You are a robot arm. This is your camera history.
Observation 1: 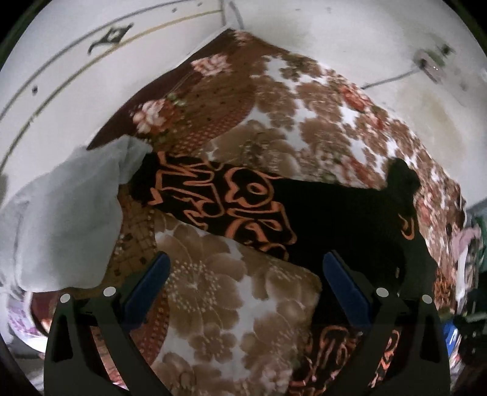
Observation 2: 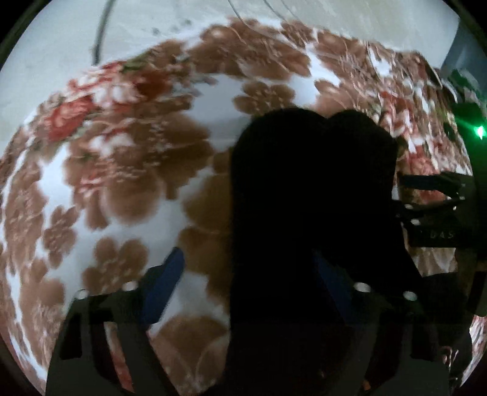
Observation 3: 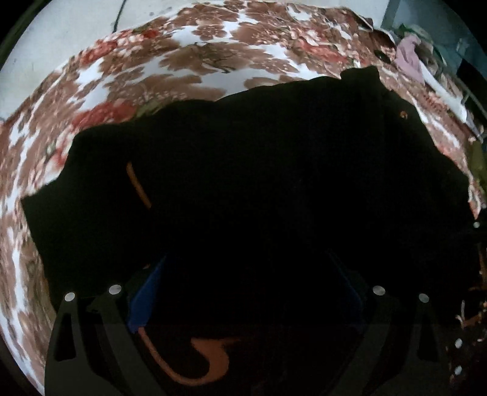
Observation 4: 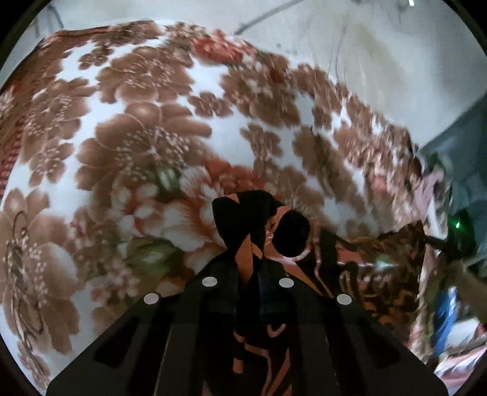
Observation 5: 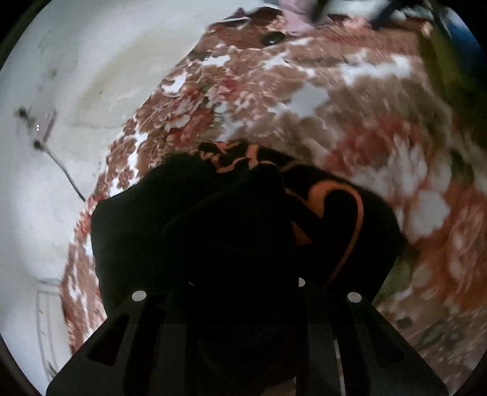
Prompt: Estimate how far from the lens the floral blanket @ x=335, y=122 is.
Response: Roughly 23.6 cm.

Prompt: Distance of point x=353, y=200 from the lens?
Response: Roughly 14.5 cm.

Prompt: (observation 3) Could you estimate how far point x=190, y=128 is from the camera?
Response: Roughly 14.1 cm.

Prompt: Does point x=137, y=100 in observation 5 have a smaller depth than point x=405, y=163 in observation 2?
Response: No.

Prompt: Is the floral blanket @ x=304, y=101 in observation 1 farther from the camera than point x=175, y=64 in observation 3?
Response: Yes.

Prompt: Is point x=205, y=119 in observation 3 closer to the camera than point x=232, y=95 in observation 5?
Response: Yes.

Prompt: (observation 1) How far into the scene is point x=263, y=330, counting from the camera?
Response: Roughly 30.0 cm.

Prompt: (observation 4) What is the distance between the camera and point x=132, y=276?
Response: Roughly 16.2 cm.

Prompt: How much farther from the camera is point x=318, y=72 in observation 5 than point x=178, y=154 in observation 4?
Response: 6.2 cm.

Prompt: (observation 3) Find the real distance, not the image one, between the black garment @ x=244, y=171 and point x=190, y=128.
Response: Roughly 6.0 cm.

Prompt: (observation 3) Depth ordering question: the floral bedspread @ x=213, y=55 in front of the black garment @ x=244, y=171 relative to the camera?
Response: No.

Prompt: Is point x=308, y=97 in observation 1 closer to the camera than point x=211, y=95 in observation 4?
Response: No.

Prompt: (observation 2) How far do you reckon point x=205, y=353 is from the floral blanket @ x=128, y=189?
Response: Roughly 17.6 cm.

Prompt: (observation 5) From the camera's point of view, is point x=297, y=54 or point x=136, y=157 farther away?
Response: Point x=136, y=157.

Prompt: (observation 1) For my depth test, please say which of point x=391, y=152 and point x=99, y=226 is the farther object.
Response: Point x=391, y=152.

